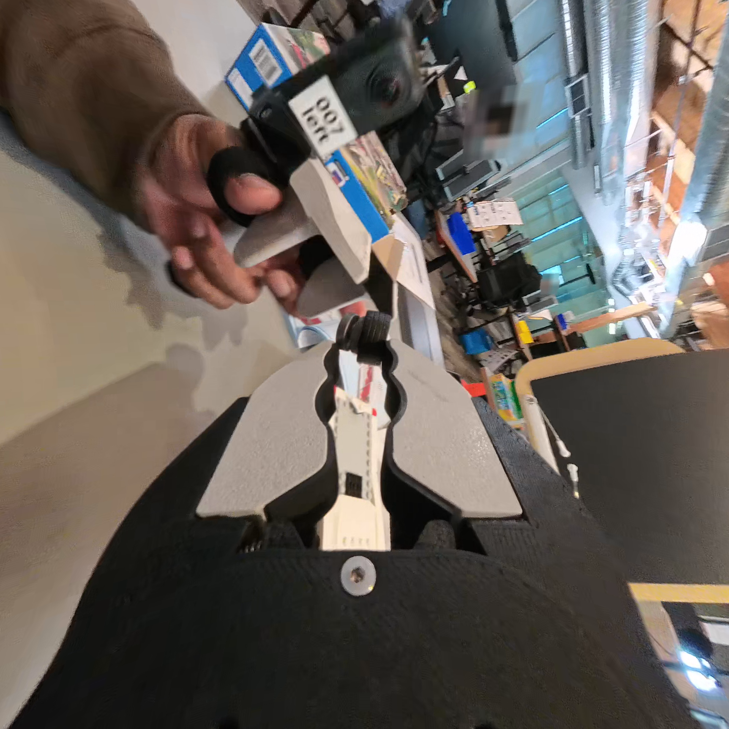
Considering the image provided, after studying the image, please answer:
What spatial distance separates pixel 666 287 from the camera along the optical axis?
14.305 feet

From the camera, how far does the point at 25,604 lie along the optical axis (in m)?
0.138

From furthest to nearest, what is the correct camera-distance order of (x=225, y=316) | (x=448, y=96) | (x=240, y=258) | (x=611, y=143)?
1. (x=611, y=143)
2. (x=448, y=96)
3. (x=225, y=316)
4. (x=240, y=258)

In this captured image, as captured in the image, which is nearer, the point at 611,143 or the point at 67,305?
the point at 67,305

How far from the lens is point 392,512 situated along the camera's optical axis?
0.252ft

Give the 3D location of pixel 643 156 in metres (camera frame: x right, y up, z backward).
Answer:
(4.142, 3.098, -4.549)

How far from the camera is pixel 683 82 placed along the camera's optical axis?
328.6cm

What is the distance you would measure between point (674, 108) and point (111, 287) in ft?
20.290

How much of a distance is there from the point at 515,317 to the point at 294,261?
4.590 metres

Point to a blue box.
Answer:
(276, 59)

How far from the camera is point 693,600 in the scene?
0.361 m

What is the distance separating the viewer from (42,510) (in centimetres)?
15.1

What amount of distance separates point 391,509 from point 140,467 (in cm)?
18.4

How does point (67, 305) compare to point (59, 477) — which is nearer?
point (59, 477)

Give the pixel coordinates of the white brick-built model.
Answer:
(355, 465)

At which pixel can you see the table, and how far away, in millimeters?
(79, 355), 181 millimeters

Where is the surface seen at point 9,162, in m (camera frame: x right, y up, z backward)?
(-0.212, 0.121, -0.183)

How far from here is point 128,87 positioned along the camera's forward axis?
16.1cm

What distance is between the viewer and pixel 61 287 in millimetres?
184

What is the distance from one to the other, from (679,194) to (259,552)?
6234mm
